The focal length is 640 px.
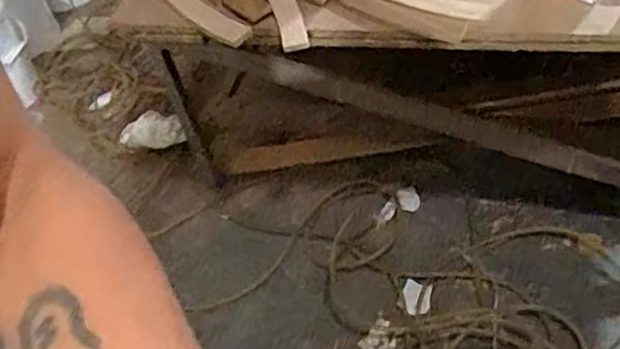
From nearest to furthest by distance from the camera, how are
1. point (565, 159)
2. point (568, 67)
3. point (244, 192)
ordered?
1. point (565, 159)
2. point (568, 67)
3. point (244, 192)

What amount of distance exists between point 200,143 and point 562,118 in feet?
3.28

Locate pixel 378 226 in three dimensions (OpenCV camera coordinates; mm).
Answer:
(180, 133, 1646)

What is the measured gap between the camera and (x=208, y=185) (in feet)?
6.02

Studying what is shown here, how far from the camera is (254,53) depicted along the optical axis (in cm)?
138.3

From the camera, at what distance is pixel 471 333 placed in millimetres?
1387

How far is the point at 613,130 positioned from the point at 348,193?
0.73 meters

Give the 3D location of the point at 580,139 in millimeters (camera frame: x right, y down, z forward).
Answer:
(703, -86, 1567)

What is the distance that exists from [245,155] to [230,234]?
22.7 cm

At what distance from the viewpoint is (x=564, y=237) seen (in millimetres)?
1505

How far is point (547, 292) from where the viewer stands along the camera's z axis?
1.45 meters

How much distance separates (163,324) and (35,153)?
0.354ft

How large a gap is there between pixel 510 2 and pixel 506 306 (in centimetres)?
68.1

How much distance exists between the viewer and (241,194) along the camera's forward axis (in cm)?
182.7

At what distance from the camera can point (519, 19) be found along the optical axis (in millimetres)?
1032

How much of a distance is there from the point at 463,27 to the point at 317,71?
39.7 centimetres

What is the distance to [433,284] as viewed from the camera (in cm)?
149.8

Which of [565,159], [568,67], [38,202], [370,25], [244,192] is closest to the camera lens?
[38,202]

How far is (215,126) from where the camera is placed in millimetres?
1810

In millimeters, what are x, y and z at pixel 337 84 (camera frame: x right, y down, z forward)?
(61, -194, 1363)

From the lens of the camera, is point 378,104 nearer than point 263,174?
Yes

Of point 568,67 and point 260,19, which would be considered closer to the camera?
point 260,19

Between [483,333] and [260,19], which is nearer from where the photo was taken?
[260,19]
